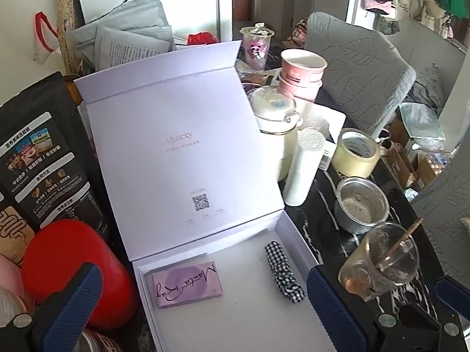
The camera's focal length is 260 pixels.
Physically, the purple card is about 91 millimeters in length.
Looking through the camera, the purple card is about 342 millimeters away.
